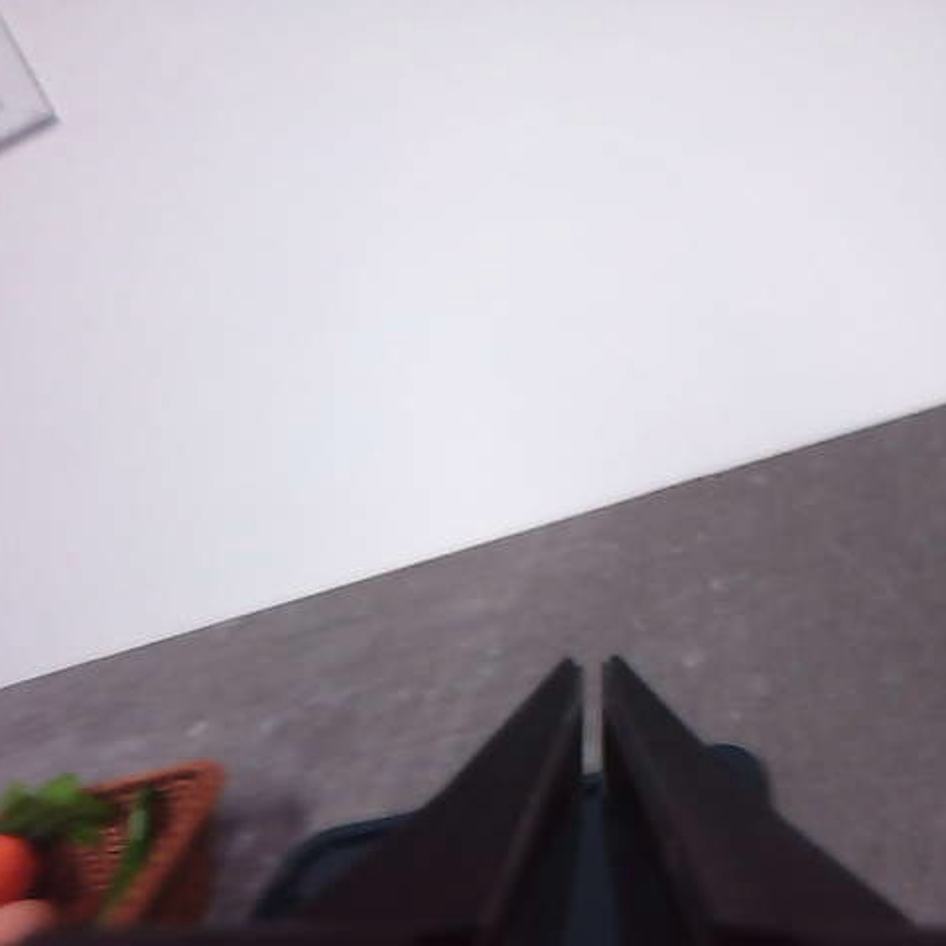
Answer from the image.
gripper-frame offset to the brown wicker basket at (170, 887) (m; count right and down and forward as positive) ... -0.208, +0.282, +0.235
